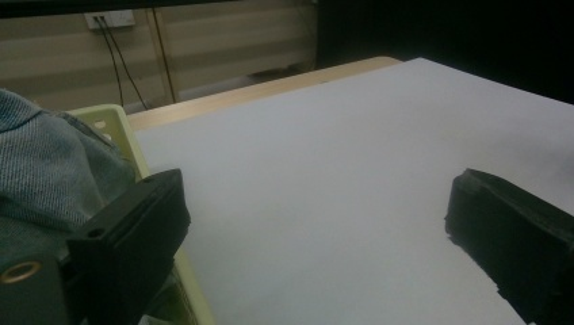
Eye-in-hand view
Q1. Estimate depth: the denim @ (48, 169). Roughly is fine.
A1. 13 centimeters.

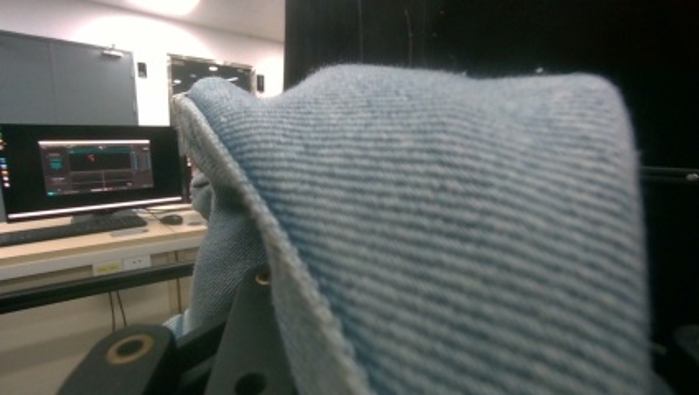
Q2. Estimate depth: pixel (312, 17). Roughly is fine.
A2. 158 centimeters.

